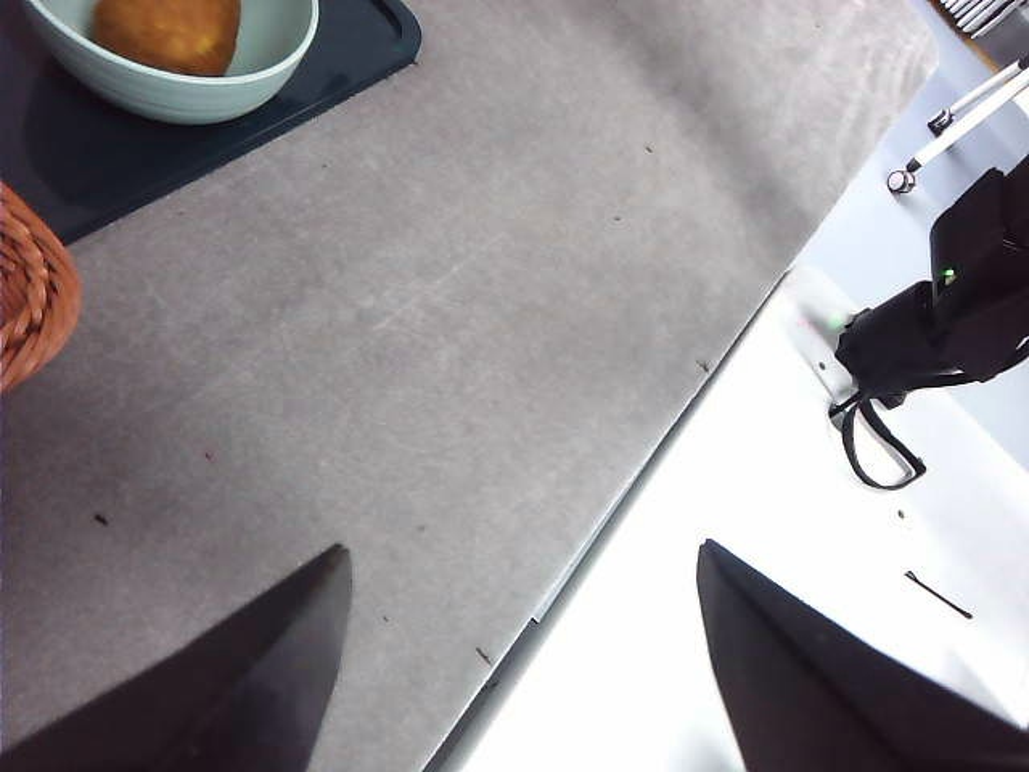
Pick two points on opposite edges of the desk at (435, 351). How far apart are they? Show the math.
Physical size ~ 25.3 cm
Edge pixels: (200, 180), (621, 487)
Size in pixels = sqrt((621 - 200)**2 + (487 - 180)**2) = 521 px
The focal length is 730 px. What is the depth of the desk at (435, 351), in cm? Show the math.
Depth = focal length * physical size / size in pixels = 730 * 25.3 / 521 = 35.4 cm
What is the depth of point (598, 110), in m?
0.49
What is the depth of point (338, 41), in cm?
40.6
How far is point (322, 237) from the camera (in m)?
0.36
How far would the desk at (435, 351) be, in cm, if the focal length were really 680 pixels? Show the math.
Depth = focal length * physical size / size in pixels = 680 * 25.3 / 521 = 33.0 cm
